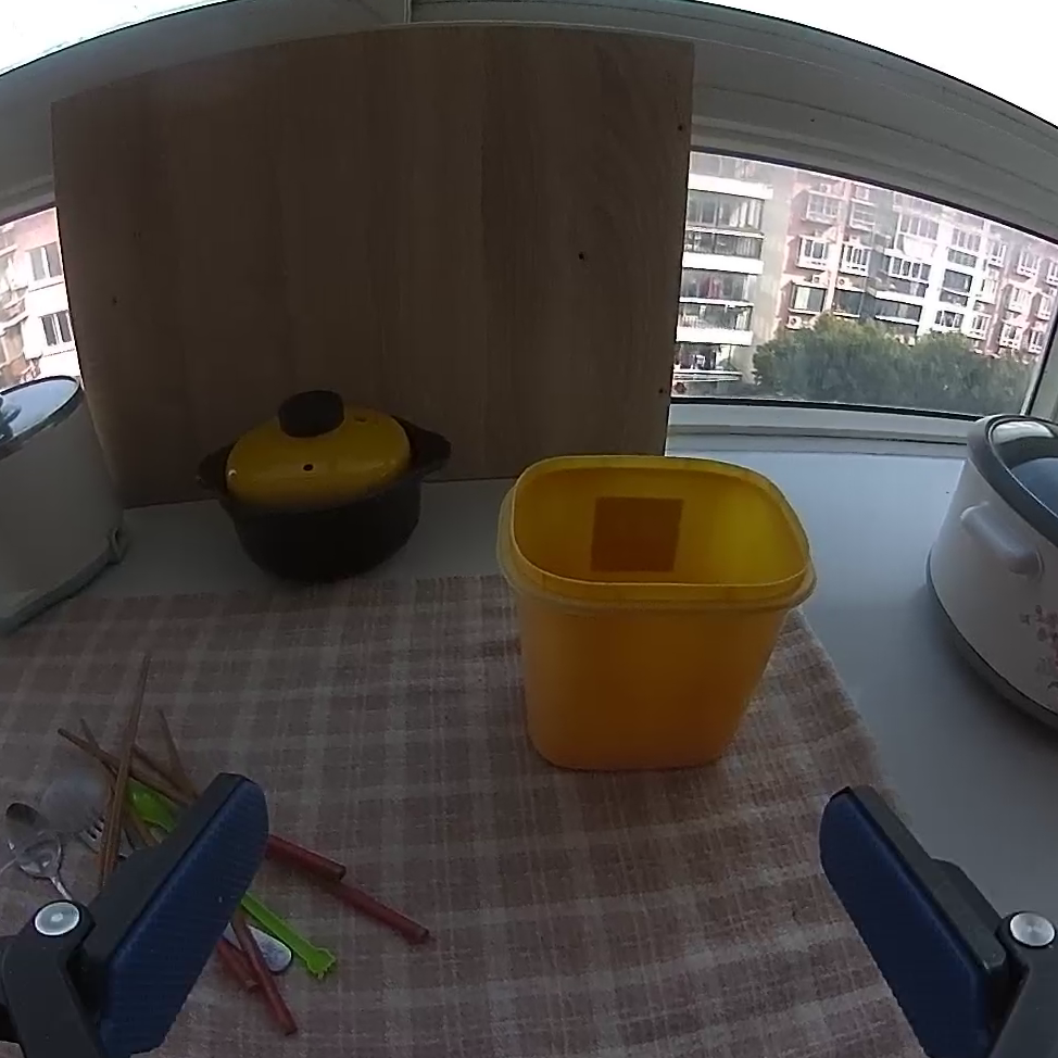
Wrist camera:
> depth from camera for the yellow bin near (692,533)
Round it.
38 cm
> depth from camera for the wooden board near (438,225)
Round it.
48 cm
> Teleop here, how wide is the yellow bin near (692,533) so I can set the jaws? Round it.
12 cm
